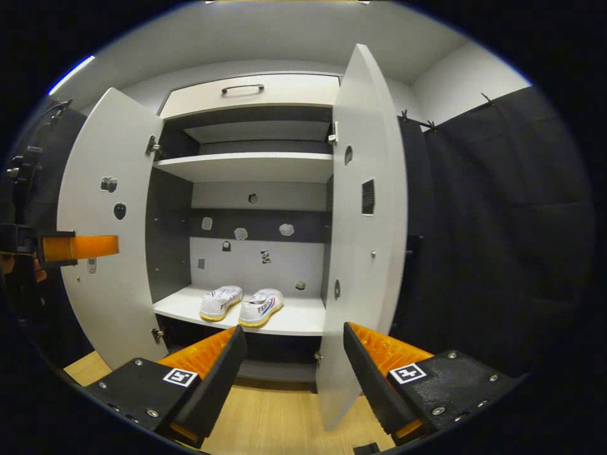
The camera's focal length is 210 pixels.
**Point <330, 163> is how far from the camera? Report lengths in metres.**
0.473

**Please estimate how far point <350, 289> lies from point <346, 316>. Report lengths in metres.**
0.051

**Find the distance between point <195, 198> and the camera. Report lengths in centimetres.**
67.7

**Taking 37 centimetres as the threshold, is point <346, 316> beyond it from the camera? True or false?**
false

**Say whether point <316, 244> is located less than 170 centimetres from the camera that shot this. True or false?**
true

